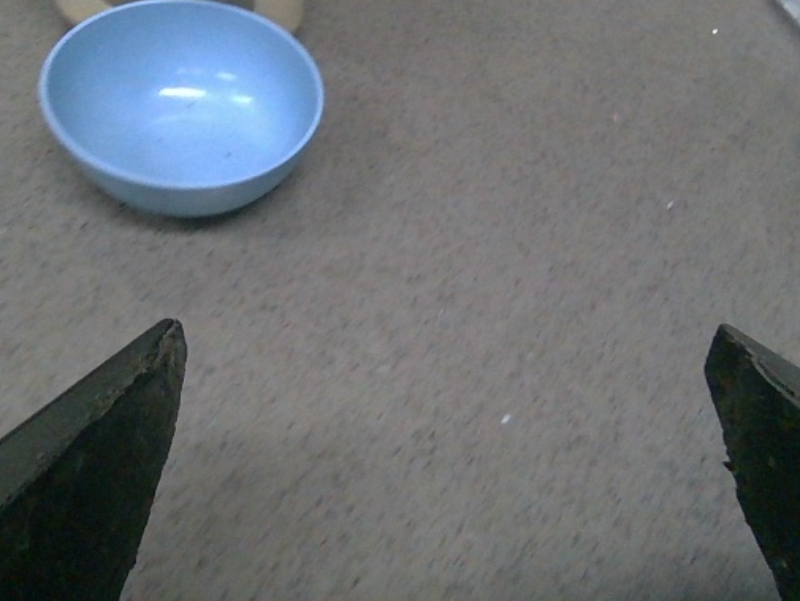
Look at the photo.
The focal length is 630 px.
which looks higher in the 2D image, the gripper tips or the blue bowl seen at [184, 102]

In the 2D image, the blue bowl seen at [184, 102] appears higher than the gripper tips.

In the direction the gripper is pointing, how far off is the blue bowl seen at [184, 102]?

Roughly 28.0 cm ahead of the tips.

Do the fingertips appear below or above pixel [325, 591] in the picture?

The fingertips appear above pixel [325, 591] in the picture.

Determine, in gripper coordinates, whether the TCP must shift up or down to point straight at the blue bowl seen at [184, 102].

It's down.

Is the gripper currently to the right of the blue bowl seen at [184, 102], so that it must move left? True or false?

True

